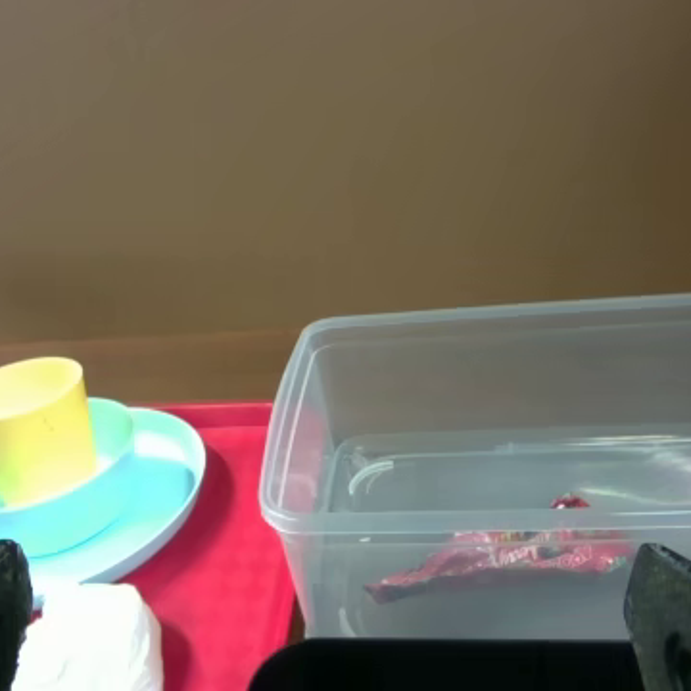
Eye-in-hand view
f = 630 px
### What distance along the pointing axis separates the jaws from the blue plate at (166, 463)? Measure in millimetres. A rough figure will do. Write numbers in words.
two hundred seventy-three millimetres

### If the hand keeps moving straight where it points, how far until the fingertips are level with the yellow cup? Measure in millimetres. A rough figure will do. Write numbers in words.
two hundred sixteen millimetres

### How much left-right adjustment before the fingers are lined up with the yellow cup? Measure in millimetres. A rough figure will do. Write numbers in words.
one hundred sixty-eight millimetres to the left

### Lateral shift needed to align the end effector with the bowl at (50, 524)? Measure in millimetres. A rough figure will do. Write numbers in words.
one hundred fifty-two millimetres to the left

### left/right distance from the fingertips to the blue plate
Measure in millimetres. A rough figure will do. Write numbers in words.
one hundred ten millimetres to the left

### In gripper-forward terms, how far away is the bowl at (50, 524) from the tips? Measure in millimetres. A rough figure will do. Write numbers in words.
one hundred ninety-three millimetres

